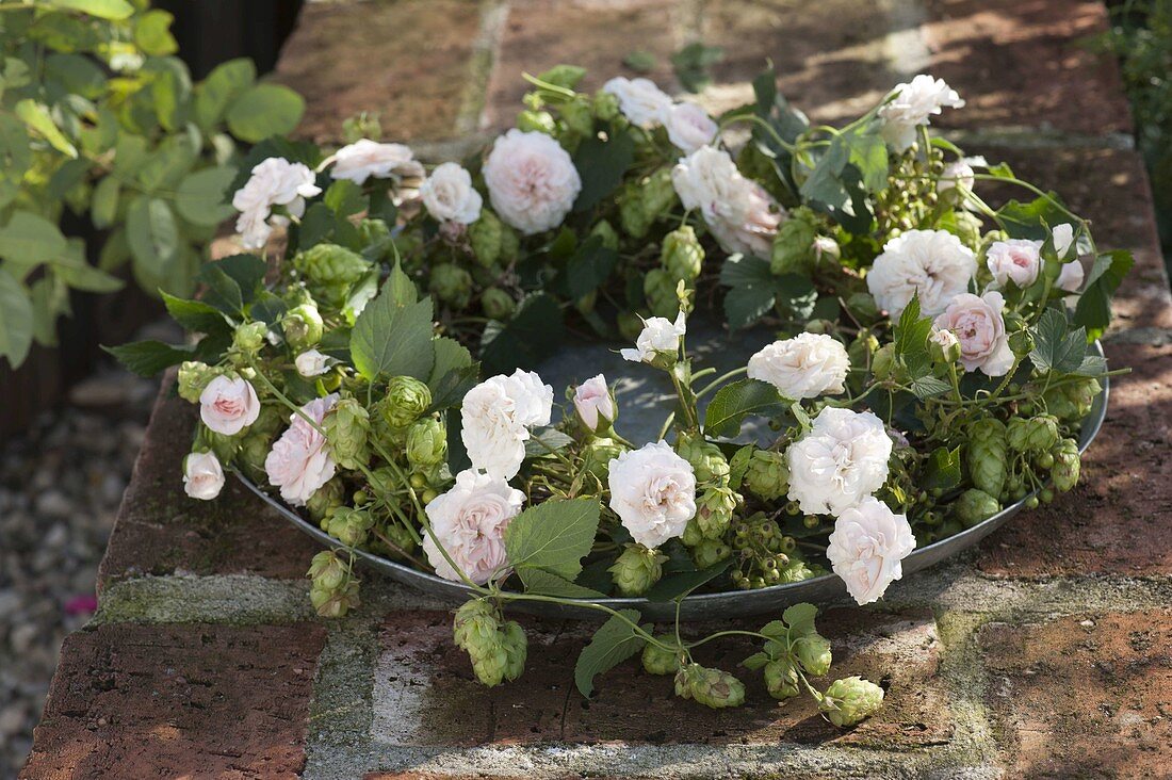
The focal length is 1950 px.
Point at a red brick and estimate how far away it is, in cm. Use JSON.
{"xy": [644, 699], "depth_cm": 88.9}
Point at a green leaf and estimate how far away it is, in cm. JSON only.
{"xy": [393, 338], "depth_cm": 91.8}
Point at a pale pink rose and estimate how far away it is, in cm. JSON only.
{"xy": [471, 526], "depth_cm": 87.9}
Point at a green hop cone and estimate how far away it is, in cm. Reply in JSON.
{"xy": [987, 455], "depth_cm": 91.7}
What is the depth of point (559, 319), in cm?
105.8
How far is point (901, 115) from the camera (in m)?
1.00
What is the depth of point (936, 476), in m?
0.91
